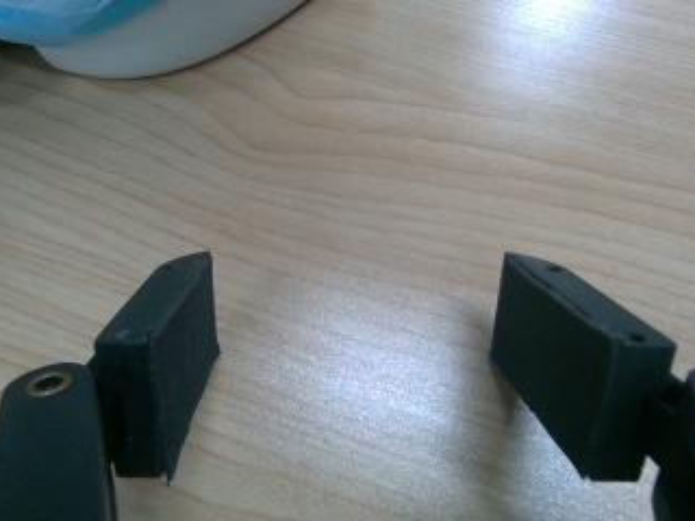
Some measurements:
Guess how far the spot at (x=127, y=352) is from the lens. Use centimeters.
~6.1 centimetres
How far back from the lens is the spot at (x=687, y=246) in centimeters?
~12.7 centimetres
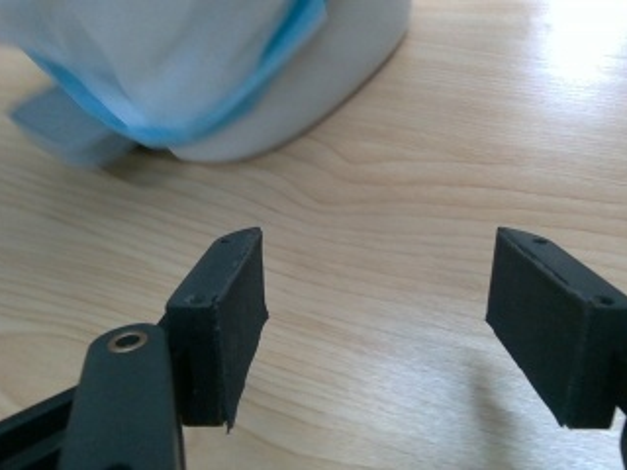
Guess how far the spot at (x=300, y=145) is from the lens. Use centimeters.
~19.6 centimetres
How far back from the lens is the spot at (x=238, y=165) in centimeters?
~19.5 centimetres
